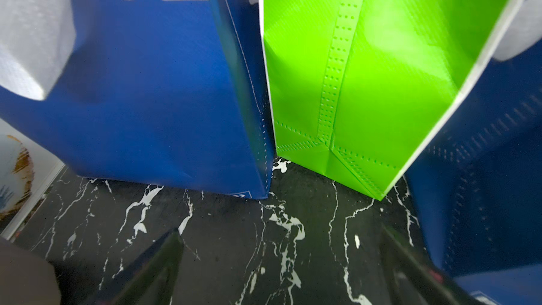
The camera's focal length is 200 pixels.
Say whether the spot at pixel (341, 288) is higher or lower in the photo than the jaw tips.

Lower.

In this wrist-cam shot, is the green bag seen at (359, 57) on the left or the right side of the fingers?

Right.

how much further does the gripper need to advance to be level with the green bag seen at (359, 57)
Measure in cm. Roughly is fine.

Roughly 3 cm.

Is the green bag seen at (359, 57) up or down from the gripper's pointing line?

Up.

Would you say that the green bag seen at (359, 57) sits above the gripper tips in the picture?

Yes.

